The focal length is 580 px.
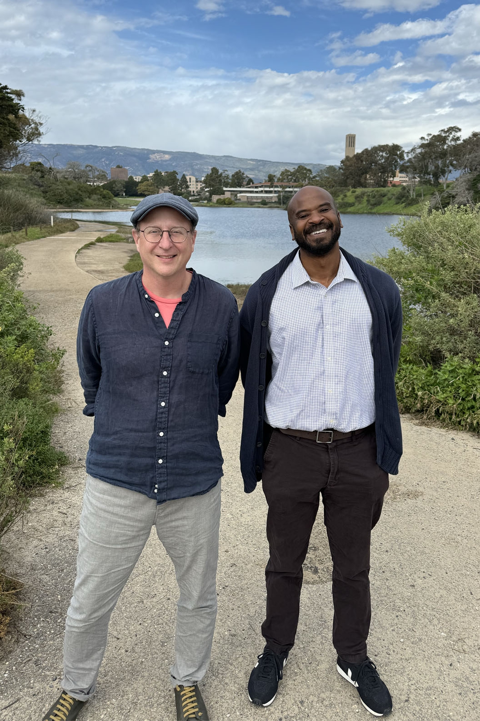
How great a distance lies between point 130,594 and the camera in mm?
3305

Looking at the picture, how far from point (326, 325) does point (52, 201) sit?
71676 mm

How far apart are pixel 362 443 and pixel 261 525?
1960mm

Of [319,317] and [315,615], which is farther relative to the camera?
[315,615]

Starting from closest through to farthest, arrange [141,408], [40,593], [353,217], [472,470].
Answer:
[141,408] → [40,593] → [472,470] → [353,217]

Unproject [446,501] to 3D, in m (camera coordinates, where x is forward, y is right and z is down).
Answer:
(4.46, 1.58, 1.08)

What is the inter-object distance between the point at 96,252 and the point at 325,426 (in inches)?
990

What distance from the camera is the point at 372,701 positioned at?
2.49m

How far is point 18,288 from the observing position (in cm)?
1297

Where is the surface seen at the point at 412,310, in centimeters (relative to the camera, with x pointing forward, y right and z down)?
(703, 209, -61)

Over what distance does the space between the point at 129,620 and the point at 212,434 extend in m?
1.42

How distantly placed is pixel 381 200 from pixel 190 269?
60.0m

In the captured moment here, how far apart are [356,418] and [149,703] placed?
1521 mm

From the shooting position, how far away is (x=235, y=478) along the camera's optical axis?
5074 mm

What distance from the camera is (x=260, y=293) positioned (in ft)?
8.22

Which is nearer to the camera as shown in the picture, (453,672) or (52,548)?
(453,672)

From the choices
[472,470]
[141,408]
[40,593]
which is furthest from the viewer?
[472,470]

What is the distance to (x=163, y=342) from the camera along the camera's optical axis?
214 cm

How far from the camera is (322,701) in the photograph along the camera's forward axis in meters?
2.56

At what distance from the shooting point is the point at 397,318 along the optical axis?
2.66 meters

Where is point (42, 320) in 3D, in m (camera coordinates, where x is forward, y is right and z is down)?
(11.03, -3.75, -0.75)

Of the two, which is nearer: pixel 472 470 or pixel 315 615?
pixel 315 615

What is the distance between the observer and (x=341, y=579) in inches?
101
